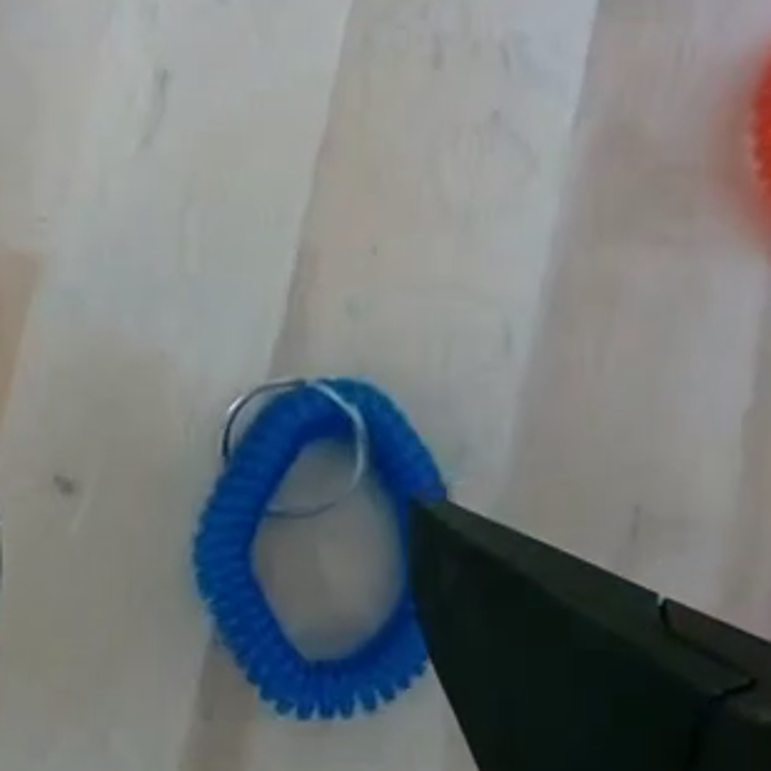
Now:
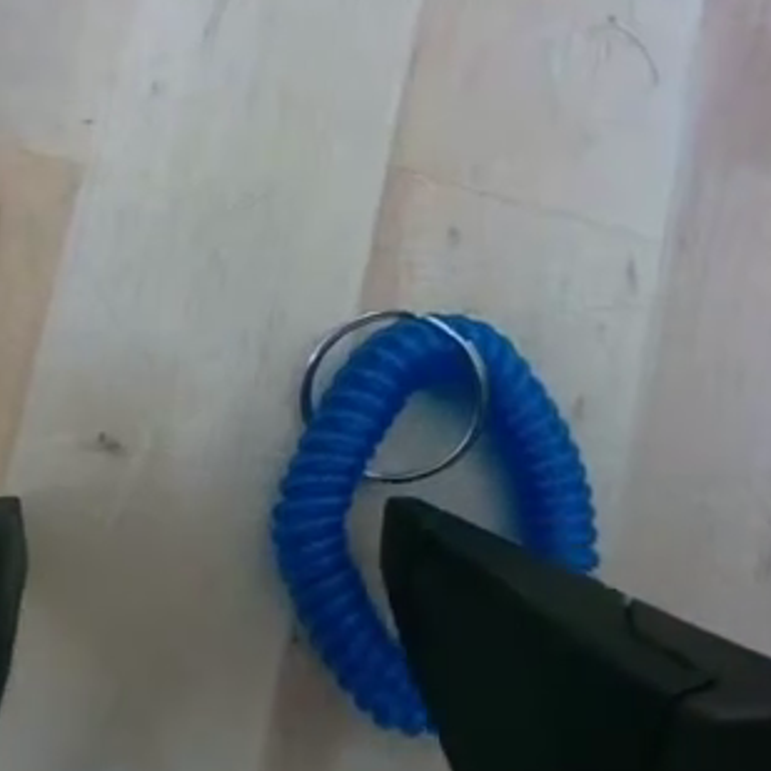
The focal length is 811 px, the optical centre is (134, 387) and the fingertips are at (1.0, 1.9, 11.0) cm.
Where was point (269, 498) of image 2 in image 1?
[192, 529]
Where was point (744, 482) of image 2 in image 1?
[602, 511]
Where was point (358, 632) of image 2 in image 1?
[262, 637]
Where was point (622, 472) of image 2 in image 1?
[496, 504]
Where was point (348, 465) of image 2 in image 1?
[252, 504]
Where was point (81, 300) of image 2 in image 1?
[39, 369]
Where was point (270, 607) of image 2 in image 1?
[193, 617]
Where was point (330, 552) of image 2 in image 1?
[240, 573]
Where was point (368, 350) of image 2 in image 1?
[270, 411]
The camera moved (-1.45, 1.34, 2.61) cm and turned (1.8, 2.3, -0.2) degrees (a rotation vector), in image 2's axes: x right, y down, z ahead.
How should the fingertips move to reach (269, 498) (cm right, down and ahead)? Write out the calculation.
In image 1: (192, 529)
Lens distortion: small
With the camera's turn undone = (192, 529) rotated by (-1.8, -2.3, 0.2) degrees = (159, 555)
Disparity in x = 159 − 269 = -110 px
Pixels from centre = 159 − 134 = 25 px
Depth = (focal length × move right − pixels from centre × move ahead) ÷ disparity = (811 × (-1.45) − 25 × 2.61) ÷ (-110) = (-1175.95 − 65.25) ÷ (-110) = -1241.2 ÷ (-110) = 11.3 cm
Right of the camera = (x − centre x) × depth ÷ focal length = (269 − 134) × 11.3 ÷ 811 = 1.9 cm
Down from the camera = (y − centre y) × depth ÷ focal length = (498 − 387) × 11.3 ÷ 811 = 1.5 cm
From the fingertips = (right, down, depth) − fingertips = (1.9, 1.5, 11.3) − (1.0, 1.9, 11.0) = (0.9, -0.4, 0.3) cm
Between the fingers? maybe
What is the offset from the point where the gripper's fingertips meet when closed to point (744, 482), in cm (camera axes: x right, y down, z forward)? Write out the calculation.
In image 1: (602, 511)
Lens distortion: small
With the camera's turn undone = (602, 511) rotated by (-1.8, -2.3, 0.2) degrees = (561, 536)
Disparity in x = 561 − 744 = -183 px
Pixels from centre = 561 − 134 = 427 px
Depth = (focal length × move right − pixels from centre × move ahead) ÷ disparity = (811 × (-1.45) − 427 × 2.61) ÷ (-183) = (-1175.95 − 1114.47) ÷ (-183) = -2290.42 ÷ (-183) = 12.5 cm
Right of the camera = (x − centre x) × depth ÷ focal length = (744 − 134) × 12.5 ÷ 811 = 9.4 cm
Down from the camera = (y − centre y) × depth ÷ focal length = (482 − 387) × 12.5 ÷ 811 = 1.5 cm
From the fingertips = (right, down, depth) − fingertips = (9.4, 1.5, 12.5) − (1.0, 1.9, 11.0) = (8.4, -0.4, 1.5) cm
Between the fingers? no
